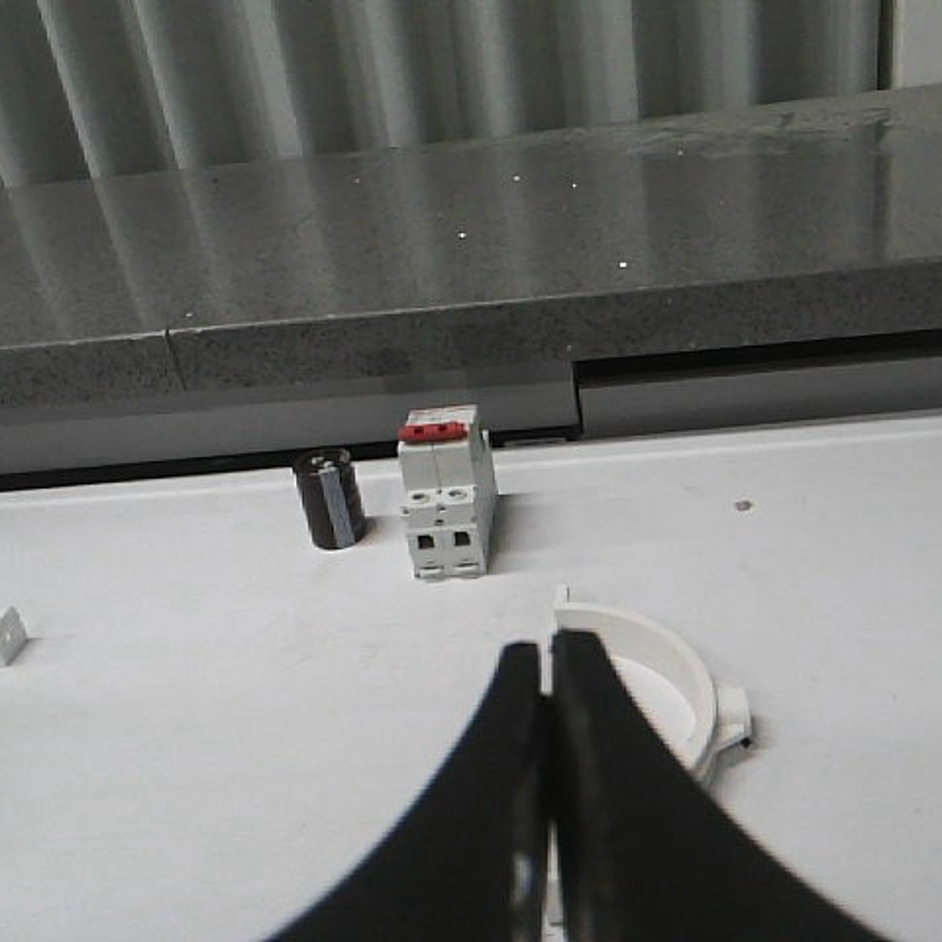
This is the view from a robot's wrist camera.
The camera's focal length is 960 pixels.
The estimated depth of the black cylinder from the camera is 49.2 centimetres.
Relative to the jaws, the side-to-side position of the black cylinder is 11.7 centimetres left.
